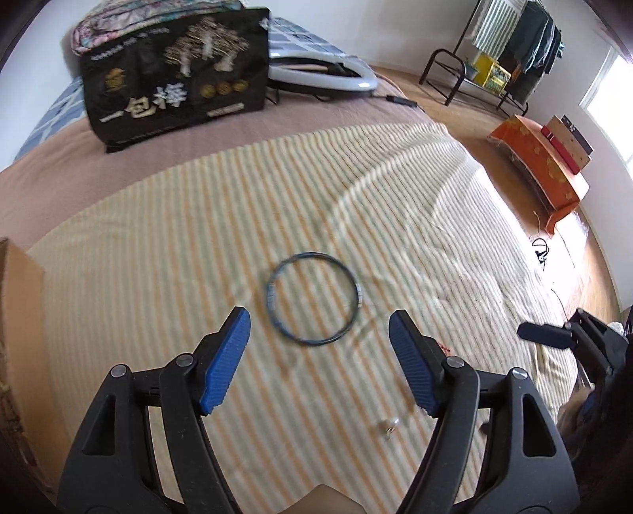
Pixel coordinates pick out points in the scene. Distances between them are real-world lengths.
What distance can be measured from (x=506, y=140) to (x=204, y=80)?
1.65 m

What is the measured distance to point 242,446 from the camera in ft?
0.38

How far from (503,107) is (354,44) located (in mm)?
2154

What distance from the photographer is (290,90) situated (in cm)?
30.7

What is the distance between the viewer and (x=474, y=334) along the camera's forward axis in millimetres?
187

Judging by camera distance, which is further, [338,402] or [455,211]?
[455,211]

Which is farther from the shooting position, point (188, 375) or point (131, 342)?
point (131, 342)

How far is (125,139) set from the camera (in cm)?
21.0

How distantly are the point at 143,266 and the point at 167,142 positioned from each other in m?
0.17

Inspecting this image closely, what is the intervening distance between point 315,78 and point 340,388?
37.6 centimetres

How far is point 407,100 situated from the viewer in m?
0.38

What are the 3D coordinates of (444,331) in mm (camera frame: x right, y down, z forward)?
(110, 72, 183)

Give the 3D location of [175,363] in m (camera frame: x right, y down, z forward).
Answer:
(-0.050, 0.040, 0.069)

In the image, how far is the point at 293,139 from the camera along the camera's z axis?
25.4 centimetres

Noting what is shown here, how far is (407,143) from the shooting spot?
303mm

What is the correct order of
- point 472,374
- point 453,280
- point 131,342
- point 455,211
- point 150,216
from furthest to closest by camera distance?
point 455,211 → point 453,280 → point 150,216 → point 131,342 → point 472,374

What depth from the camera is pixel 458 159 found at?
315 mm

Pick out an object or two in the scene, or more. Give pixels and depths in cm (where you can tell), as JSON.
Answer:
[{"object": "thin dark blue ring necklace", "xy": [356, 294]}, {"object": "black printed bag", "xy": [174, 70], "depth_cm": 18.4}, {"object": "cardboard box", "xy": [19, 316]}, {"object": "white ring light", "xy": [320, 70]}, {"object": "clothes rack", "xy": [495, 51]}, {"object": "orange cabinet", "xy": [542, 166]}]
